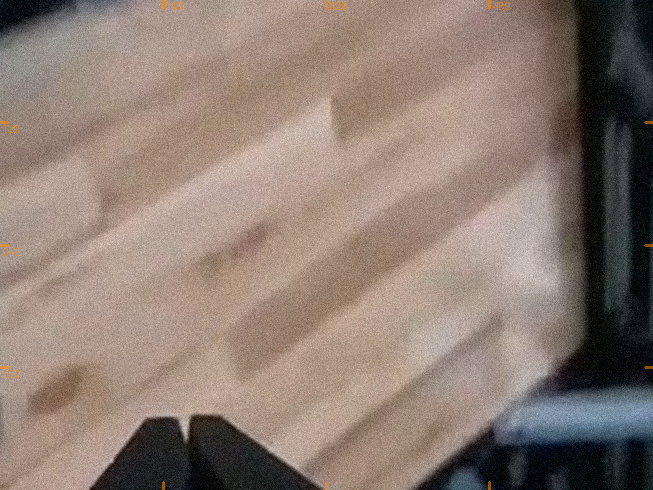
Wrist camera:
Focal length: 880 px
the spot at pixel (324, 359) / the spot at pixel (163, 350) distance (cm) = 12.4
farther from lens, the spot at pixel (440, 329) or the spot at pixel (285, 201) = spot at pixel (440, 329)
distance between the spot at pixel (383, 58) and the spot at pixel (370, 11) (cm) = 2.8
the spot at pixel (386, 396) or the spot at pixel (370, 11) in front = spot at pixel (370, 11)
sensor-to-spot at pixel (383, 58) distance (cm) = 50.5
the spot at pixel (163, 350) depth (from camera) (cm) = 45.9
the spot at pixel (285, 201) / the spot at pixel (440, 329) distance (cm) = 18.4
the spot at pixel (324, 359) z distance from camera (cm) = 55.0
